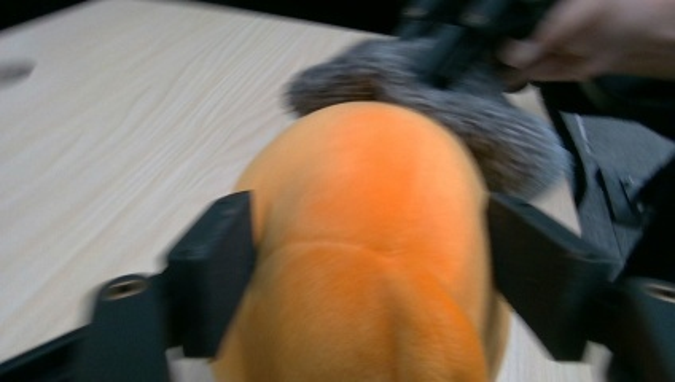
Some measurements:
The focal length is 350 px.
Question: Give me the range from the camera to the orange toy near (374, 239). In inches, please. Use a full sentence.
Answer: From where the picture was taken, the orange toy near (374, 239) is about 3.2 in away.

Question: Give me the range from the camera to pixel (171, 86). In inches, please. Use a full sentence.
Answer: From where the picture was taken, pixel (171, 86) is about 13.1 in away.

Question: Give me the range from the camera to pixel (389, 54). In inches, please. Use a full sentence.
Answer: From where the picture was taken, pixel (389, 54) is about 5.7 in away.

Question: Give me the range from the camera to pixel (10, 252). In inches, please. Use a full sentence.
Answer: From where the picture was taken, pixel (10, 252) is about 7.8 in away.

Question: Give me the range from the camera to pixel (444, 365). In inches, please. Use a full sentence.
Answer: From where the picture was taken, pixel (444, 365) is about 2.6 in away.

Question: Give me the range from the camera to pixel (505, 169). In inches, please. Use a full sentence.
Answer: From where the picture was taken, pixel (505, 169) is about 5.4 in away.

